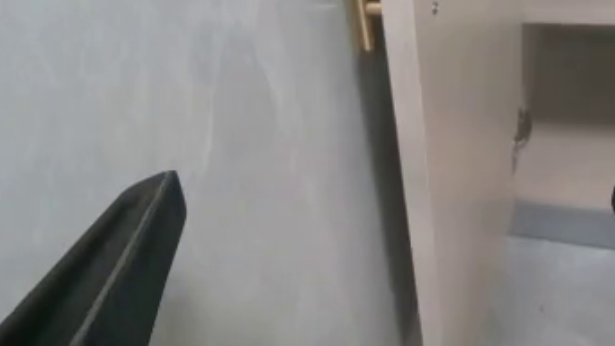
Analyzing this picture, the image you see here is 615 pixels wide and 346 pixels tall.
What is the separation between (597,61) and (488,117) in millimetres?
654

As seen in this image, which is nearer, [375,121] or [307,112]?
[307,112]

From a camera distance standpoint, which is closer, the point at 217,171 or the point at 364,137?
the point at 217,171

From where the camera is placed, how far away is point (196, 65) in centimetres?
26.3

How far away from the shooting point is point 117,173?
0.228 metres

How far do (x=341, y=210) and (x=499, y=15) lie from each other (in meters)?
0.280

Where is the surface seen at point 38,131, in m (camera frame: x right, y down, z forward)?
(-0.085, -0.013, 0.197)

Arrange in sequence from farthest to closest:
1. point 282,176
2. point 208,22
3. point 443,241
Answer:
point 443,241 > point 282,176 > point 208,22

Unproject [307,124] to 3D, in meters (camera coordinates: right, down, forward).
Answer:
(0.001, -0.029, 0.359)

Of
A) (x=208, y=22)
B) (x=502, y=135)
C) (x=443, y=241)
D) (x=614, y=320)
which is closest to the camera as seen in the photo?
(x=208, y=22)

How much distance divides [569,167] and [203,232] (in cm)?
78.7

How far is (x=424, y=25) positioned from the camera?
1.063 ft

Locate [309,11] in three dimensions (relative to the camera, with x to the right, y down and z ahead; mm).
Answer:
(2, -92, 346)

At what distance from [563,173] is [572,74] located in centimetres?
25.4

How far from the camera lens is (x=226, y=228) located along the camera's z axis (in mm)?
295

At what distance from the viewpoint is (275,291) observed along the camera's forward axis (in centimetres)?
34.4

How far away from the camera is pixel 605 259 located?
908mm

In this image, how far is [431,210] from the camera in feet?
1.255

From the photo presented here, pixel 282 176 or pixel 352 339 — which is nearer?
pixel 282 176

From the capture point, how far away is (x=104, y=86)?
220 millimetres

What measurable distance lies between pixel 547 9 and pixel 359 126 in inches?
16.59

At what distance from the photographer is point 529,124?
0.867m

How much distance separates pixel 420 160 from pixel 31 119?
226mm
